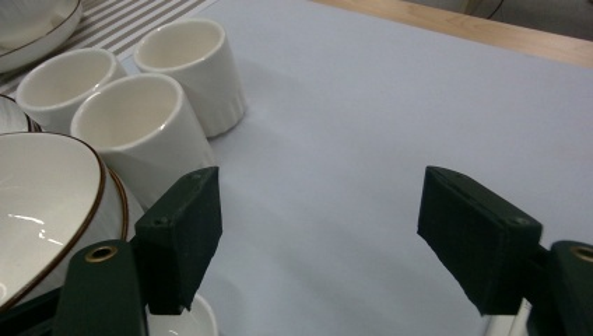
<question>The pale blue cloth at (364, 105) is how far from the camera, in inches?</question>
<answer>Approx. 10 inches.</answer>
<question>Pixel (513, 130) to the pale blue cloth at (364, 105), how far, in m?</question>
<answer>Approx. 0.11 metres.</answer>
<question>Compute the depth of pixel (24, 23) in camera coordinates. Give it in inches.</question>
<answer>Approx. 12 inches.</answer>
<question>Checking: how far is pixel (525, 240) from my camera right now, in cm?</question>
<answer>Approx. 6 centimetres.</answer>
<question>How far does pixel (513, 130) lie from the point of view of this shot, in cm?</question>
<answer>Approx. 22 centimetres.</answer>
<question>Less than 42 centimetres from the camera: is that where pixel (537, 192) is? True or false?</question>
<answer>True.</answer>
